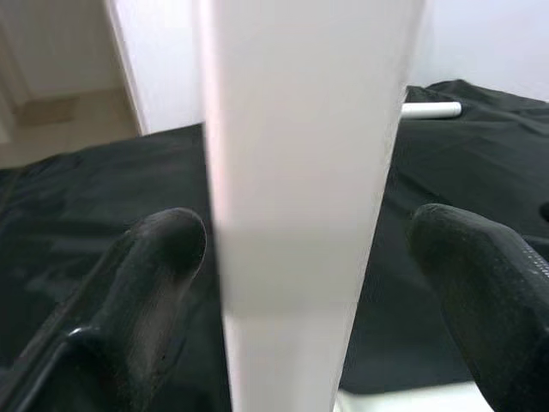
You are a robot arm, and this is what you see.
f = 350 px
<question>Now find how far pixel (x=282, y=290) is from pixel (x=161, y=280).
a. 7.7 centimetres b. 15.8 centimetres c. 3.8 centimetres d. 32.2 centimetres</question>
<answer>c. 3.8 centimetres</answer>
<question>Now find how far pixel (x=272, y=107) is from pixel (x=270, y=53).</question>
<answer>1.0 centimetres</answer>
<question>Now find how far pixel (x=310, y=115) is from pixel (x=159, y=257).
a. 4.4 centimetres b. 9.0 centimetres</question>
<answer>a. 4.4 centimetres</answer>
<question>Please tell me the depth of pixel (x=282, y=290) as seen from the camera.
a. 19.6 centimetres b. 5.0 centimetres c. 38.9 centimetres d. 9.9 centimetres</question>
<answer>d. 9.9 centimetres</answer>
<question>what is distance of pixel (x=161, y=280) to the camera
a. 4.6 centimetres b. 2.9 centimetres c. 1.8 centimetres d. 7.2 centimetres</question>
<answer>d. 7.2 centimetres</answer>
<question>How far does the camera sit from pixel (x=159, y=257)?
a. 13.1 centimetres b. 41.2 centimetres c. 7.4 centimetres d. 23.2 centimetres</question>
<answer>c. 7.4 centimetres</answer>
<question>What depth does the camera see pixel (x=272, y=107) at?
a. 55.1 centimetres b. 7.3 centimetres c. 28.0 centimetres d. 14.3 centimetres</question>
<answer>b. 7.3 centimetres</answer>
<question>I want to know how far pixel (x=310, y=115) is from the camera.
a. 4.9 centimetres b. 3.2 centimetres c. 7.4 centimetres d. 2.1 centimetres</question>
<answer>c. 7.4 centimetres</answer>
